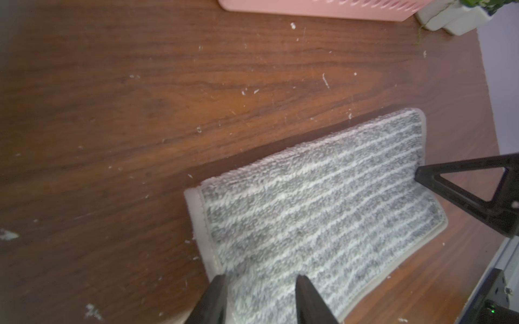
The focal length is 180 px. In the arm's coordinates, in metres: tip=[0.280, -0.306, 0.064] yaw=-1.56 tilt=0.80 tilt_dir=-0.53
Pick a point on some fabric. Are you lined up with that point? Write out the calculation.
Fabric: at (323, 213)
Going straight down, the gripper lands at: (242, 260)
Error right in the image ≈ 0.064 m
Error up in the image ≈ 0.027 m
Image right, in the arm's axes = (cos(yaw), sin(yaw)) = (cos(-1.56), sin(-1.56)) = (0.011, -1.000)
Image up, in the arm's axes = (-sin(yaw), cos(yaw)) = (1.000, 0.011)
Move = error right · image right + error up · image up = 0.064 · (0.011, -1.000) + 0.027 · (1.000, 0.011) = (0.028, -0.064) m
Target = tip + move = (0.280, -0.306) + (0.028, -0.064) = (0.308, -0.370) m
Length of the move = √(0.028² + (-0.064)²) = 0.070 m
Lined up (within 0.02 m)? 0.070 ≥ 0.02, so no
